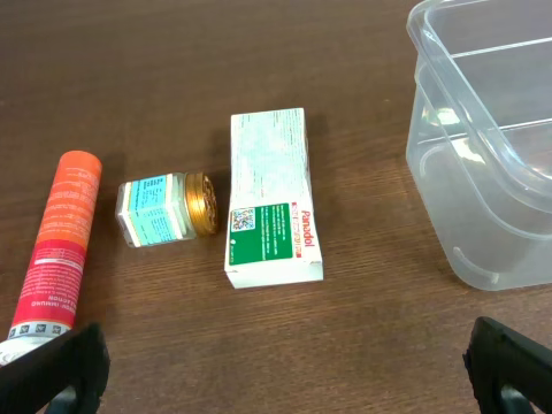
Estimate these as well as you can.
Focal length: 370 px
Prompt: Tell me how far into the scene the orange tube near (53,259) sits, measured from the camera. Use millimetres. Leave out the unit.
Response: 215

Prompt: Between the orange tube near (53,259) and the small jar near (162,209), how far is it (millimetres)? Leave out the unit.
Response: 67

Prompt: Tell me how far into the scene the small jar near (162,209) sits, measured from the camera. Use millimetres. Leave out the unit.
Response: 215

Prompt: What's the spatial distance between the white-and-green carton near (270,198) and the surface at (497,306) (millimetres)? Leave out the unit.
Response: 135

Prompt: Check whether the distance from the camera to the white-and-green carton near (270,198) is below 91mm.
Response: no

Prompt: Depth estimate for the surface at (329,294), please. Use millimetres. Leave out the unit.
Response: 209

